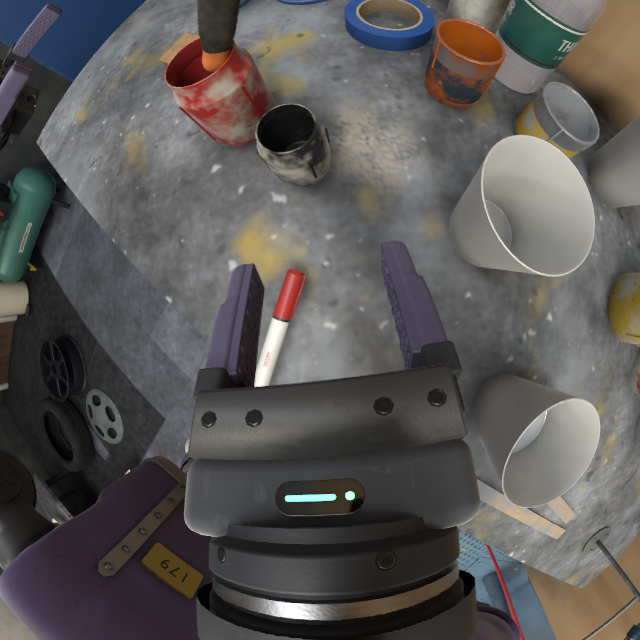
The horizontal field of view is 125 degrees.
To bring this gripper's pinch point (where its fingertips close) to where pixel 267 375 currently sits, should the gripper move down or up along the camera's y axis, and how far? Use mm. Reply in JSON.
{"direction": "down", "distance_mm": 79}

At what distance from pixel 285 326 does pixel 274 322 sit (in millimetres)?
11

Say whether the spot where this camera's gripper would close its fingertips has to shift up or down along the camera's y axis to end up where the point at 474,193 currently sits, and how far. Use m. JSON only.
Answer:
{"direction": "up", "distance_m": 0.059}

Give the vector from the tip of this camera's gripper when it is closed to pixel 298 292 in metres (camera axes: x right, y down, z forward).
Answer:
(-0.020, -0.002, 0.144)

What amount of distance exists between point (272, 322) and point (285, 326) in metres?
0.013

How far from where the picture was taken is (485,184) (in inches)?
8.46

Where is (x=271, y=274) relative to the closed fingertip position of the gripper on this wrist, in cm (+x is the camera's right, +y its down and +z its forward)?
(-4.8, -2.1, 15.7)

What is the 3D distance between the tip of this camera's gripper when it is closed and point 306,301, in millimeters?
156

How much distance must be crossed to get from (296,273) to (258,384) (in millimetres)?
115

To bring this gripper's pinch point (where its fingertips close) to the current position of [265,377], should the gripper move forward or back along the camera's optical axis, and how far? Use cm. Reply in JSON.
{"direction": "forward", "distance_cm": 15.3}

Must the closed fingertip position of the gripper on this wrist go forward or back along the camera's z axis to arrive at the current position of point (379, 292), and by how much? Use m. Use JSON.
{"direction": "forward", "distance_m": 0.145}

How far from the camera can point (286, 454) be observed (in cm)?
6.1

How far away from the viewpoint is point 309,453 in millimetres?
61

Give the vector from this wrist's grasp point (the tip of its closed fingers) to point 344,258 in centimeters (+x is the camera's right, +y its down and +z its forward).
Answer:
(2.4, -3.5, 14.6)

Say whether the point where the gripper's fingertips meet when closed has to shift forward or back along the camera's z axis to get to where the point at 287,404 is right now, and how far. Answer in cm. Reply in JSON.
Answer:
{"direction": "back", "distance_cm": 5.9}

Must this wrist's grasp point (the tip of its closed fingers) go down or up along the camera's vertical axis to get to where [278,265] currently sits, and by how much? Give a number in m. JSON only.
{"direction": "up", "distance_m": 0.030}

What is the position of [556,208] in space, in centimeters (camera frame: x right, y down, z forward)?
(19.2, -9.0, 17.1)

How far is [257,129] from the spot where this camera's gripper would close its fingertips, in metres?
0.157

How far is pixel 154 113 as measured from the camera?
0.286 m

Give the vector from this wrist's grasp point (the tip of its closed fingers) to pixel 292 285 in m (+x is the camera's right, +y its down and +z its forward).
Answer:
(-0.025, -0.007, 0.138)
